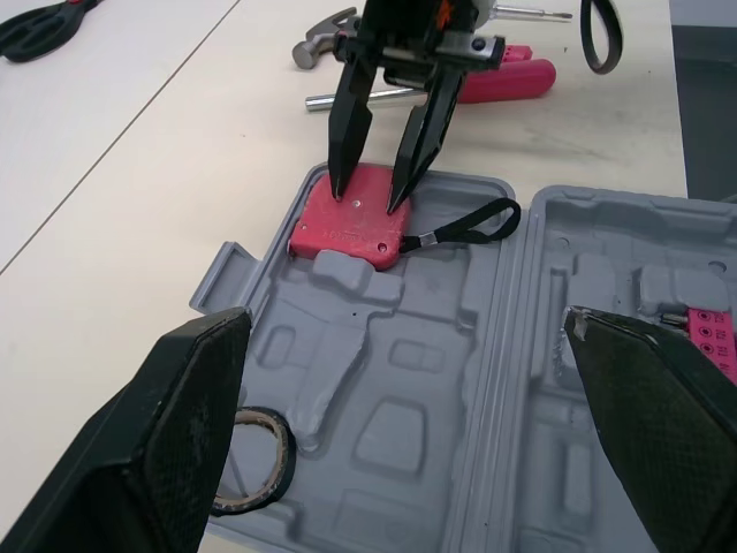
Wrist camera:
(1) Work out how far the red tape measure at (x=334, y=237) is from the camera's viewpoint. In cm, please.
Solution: 23.3
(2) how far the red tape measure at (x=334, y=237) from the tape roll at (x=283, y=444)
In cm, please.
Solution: 10.2
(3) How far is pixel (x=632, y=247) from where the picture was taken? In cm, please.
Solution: 22.4
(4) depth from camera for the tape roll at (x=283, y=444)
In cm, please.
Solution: 18.5
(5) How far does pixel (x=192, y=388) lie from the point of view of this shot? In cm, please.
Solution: 6.8
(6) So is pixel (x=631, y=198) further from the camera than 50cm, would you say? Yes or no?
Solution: no
